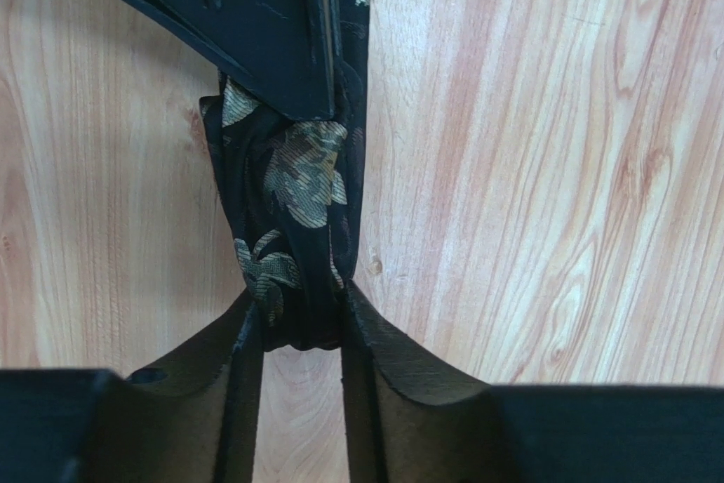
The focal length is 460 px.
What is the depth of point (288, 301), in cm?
12.8
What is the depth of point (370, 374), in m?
0.079
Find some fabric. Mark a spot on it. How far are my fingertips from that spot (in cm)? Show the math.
Where the fingertips would meet: at (304, 293), depth ≈ 14.9 cm
Fabric: at (289, 164), depth ≈ 11.9 cm
Forward = object depth − fingertip depth = 11.9 − 14.9 = -3.0 cm
Right of the fingertips ≈ -0.4 cm
Down from the fingertips ≈ -3.7 cm
Total distance = √(forward² + right² + down²) = √((-3.0)² + (-0.4)² + (-3.7)²) = 4.8 cm
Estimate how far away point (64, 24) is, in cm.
13.1
